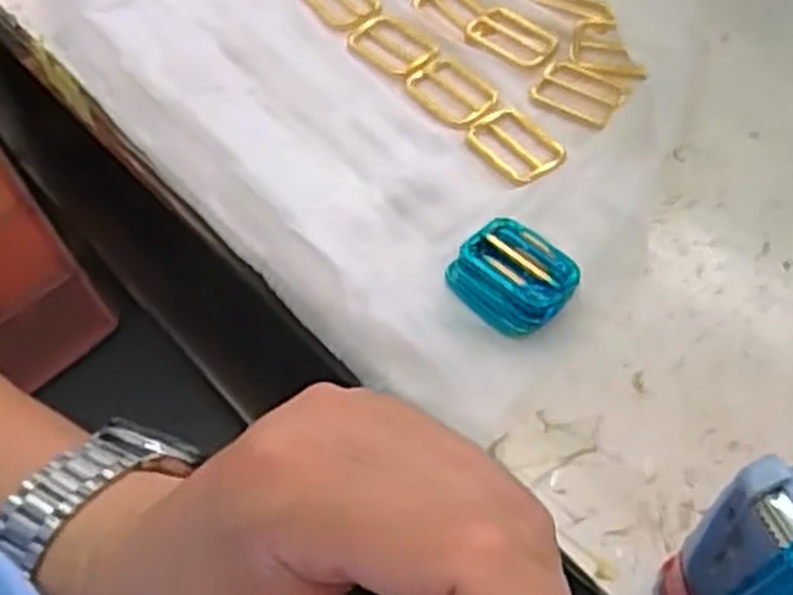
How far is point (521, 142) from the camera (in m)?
0.424
